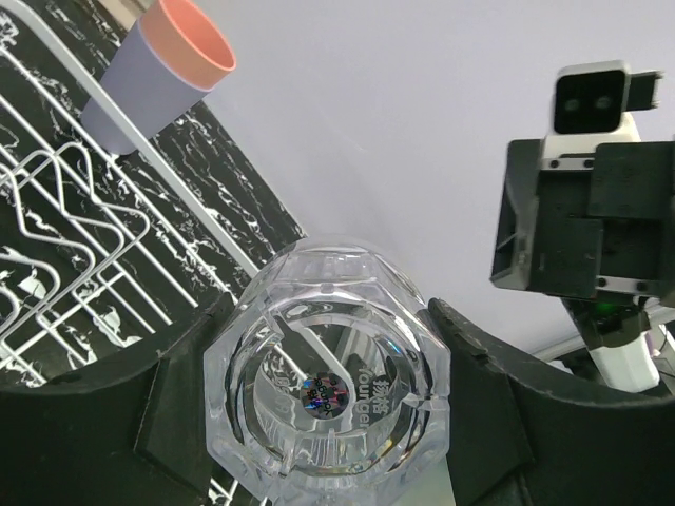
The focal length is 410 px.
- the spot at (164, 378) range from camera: 3.2 in
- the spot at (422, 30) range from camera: 24.7 in
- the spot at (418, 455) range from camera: 4.0 in
